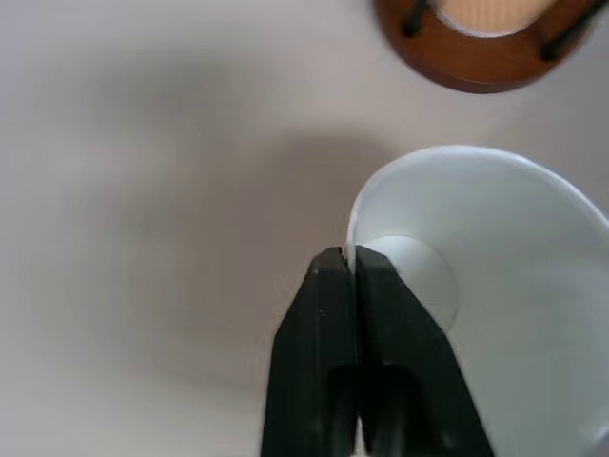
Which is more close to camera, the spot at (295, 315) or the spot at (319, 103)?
the spot at (295, 315)

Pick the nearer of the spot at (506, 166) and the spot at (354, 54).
the spot at (506, 166)

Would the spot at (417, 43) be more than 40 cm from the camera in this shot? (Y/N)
N

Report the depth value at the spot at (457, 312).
14.3 cm

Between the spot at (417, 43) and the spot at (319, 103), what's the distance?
5.4 cm

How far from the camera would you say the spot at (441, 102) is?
18.0 cm

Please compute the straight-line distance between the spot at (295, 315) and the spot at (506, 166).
5.9 cm

